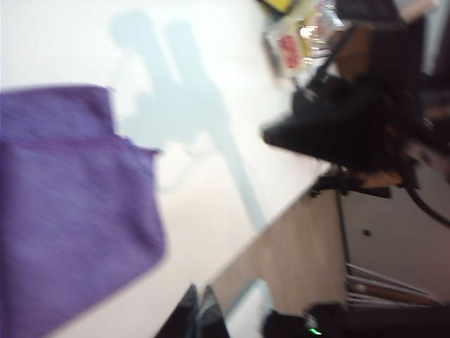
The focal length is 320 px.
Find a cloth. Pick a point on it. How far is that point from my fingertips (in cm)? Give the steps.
Where the fingertips would meet: at (199, 298), depth ≈ 9.5 cm
Cloth: at (71, 212), depth ≈ 24.3 cm
Ahead = object depth - fingertip depth = 24.3 - 9.5 = 14.8 cm
Right of the fingertips ≈ -11.2 cm
Down from the fingertips ≈ -0.6 cm
Distance = √(ahead² + right² + down²) = √(14.8² + (-11.2)² + (-0.6)²) = 18.6 cm
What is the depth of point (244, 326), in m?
0.506
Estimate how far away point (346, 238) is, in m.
4.610
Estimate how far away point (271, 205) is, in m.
0.640
